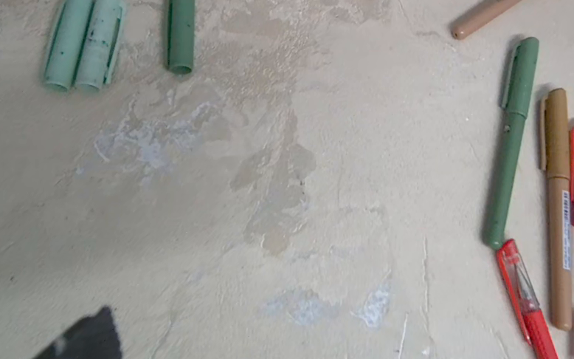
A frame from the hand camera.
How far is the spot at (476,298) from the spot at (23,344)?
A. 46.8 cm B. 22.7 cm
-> B
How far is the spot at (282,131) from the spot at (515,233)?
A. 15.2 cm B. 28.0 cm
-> A
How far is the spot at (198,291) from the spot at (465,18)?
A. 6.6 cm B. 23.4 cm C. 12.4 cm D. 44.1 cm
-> B
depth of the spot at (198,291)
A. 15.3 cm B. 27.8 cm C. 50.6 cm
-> B
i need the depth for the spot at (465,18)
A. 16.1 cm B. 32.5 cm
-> B
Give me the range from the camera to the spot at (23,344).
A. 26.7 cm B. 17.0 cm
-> A
